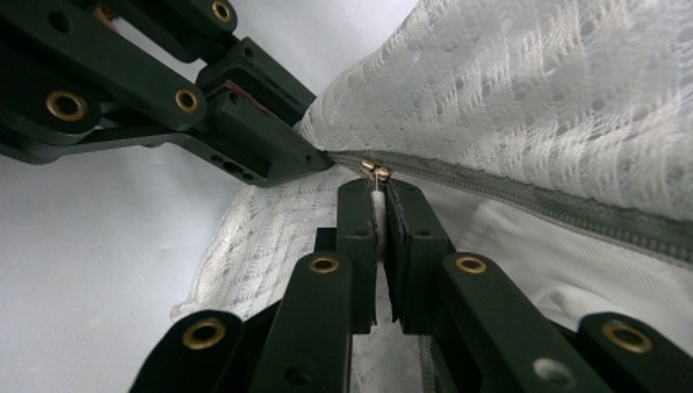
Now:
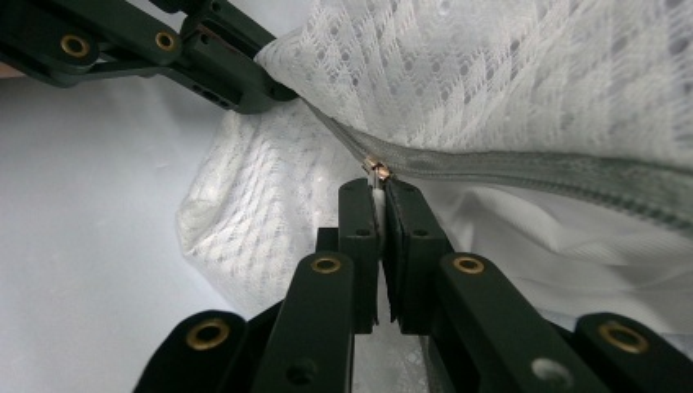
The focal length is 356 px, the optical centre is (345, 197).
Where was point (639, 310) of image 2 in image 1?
out of view
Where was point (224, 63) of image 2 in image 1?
[258, 128]
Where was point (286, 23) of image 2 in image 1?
[313, 58]
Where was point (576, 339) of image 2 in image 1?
on the gripper
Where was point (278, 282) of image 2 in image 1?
hidden
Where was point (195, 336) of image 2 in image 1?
on the gripper
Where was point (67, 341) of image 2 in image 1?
out of view
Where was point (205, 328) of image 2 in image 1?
on the gripper
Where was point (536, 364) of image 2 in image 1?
on the gripper
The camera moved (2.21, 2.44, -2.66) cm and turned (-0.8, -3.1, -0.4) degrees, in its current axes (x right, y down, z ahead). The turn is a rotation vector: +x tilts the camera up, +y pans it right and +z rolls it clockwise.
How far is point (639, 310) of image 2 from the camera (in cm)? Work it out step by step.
In image 1: out of view, so can't triangulate
Depth ≈ 10.3 cm
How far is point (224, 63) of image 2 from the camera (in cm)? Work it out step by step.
In image 1: (258, 128)
Lens distortion: small
With the camera's turn undone = (258, 128) rotated by (0.8, 3.1, 0.4) degrees = (278, 123)
Shift in y = 123 - 63 = 60 px
Pixels from centre = 123 - 197 = -74 px
Depth = (focal length × move down - pixels from centre × move ahead) / shift = (356 × 2.44 - (-74) × (-2.66)) / 60 = (868.64 - 196.84) / 60 = 671.8 / 60 = 11.2 cm
